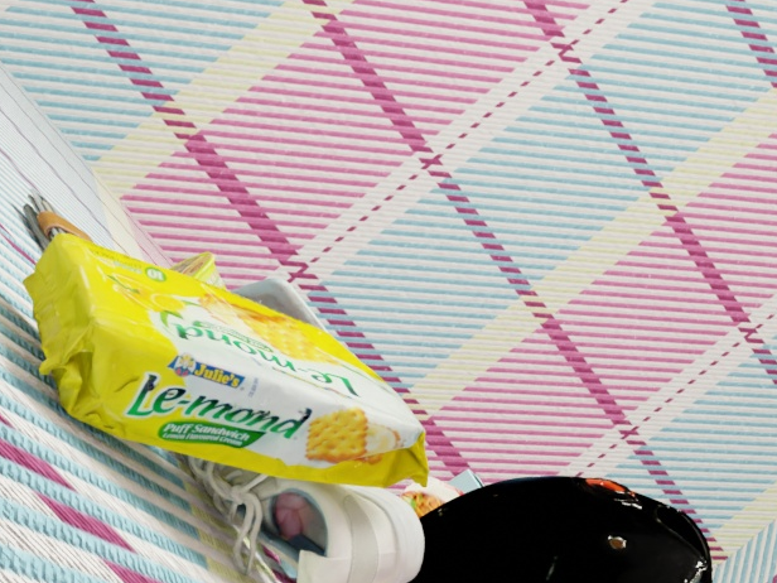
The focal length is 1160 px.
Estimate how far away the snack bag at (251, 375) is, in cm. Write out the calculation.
Opposite edges: (33, 314), (423, 447)
Real size ≈ 25.0 cm
Size in the image = √((423 − 33)² + (447 − 314)²) = 412 px
Distance from the camera = focal length × real size / size in the image = 1160 × 25.0 / 412 = 70.4 cm
